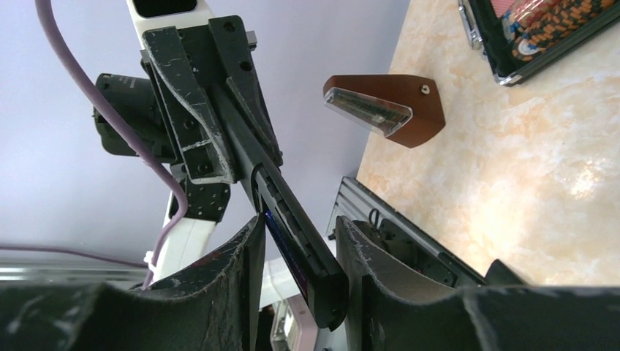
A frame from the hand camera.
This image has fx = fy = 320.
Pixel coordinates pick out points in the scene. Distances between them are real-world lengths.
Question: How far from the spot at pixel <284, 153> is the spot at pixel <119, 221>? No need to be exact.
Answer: ~39cm

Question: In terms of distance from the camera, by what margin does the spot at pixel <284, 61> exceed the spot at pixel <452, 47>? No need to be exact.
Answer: ~14cm

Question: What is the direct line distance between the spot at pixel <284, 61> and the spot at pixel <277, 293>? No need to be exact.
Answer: ~47cm

